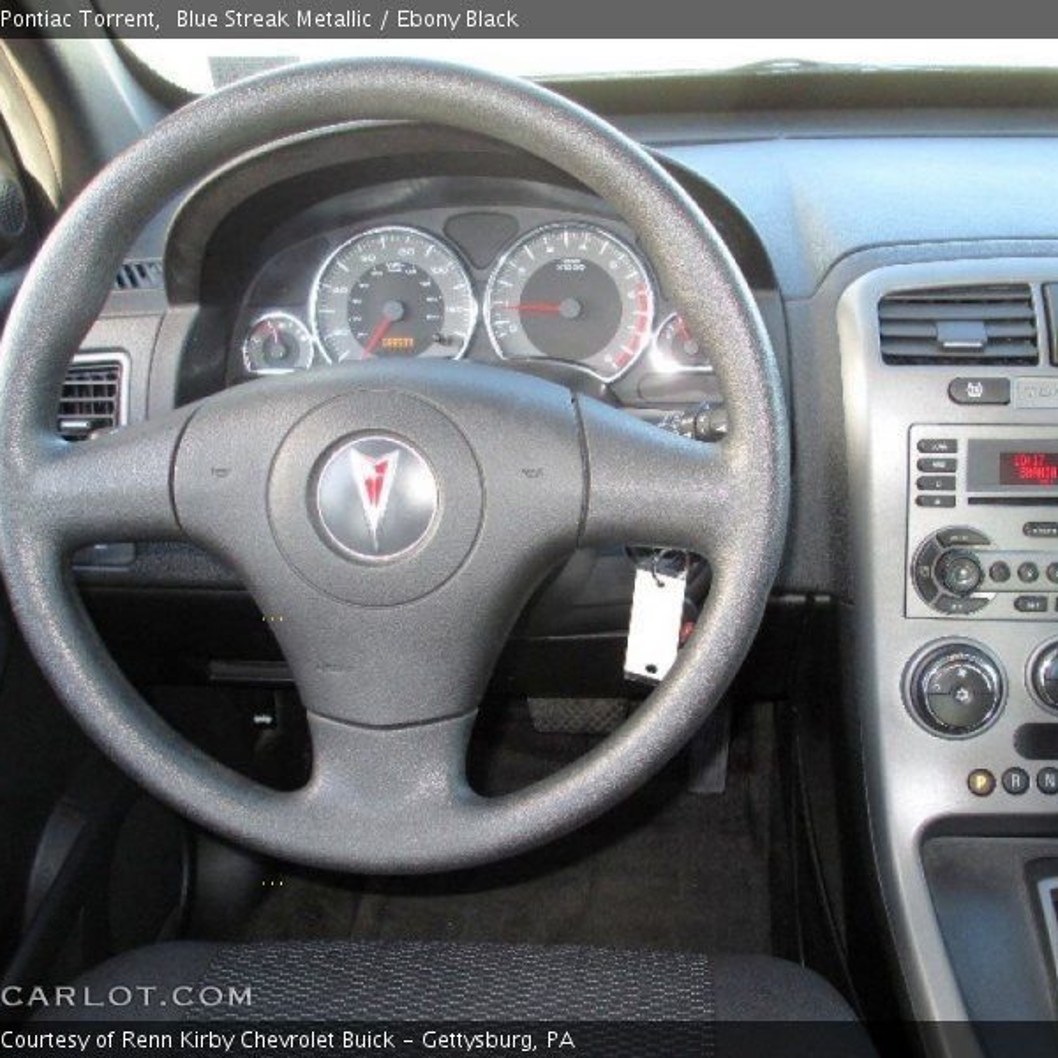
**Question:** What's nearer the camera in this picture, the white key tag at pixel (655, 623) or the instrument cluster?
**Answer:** white key tag

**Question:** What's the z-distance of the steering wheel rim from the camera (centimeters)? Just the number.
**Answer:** 97

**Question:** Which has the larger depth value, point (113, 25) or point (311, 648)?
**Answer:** point (113, 25)

